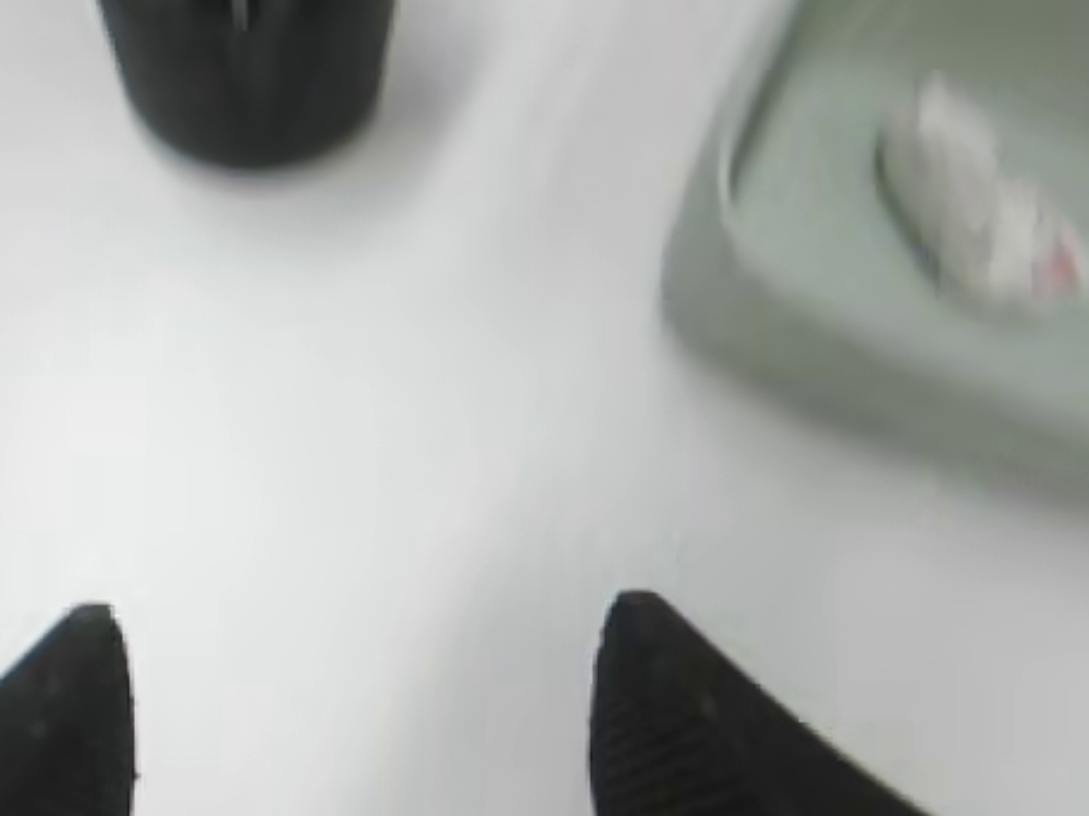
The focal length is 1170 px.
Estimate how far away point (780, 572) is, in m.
0.326
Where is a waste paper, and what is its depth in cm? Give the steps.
Pixel: (977, 210)
Edges: (893, 115), (1049, 308)
Size in the image = sqrt((1049 - 893)^2 + (308 - 115)^2) = 248 px
True size ≈ 7.1 cm
Distance = focal length * true size / size in the image = 1170 * 7.1 / 248 = 33.5 cm
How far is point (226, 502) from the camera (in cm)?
31.8
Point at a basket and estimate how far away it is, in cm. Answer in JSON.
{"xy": [809, 322], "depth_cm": 25.9}
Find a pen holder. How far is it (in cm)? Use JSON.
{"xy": [245, 25], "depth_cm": 26.6}
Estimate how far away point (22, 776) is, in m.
0.086
